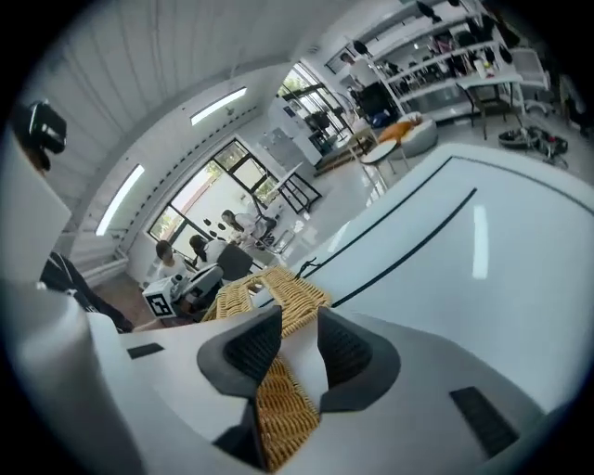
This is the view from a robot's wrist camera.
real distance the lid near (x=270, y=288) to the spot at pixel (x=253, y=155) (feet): 15.2
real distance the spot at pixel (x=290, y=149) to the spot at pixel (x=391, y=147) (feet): 10.6
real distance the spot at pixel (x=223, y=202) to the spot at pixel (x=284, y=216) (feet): 5.9
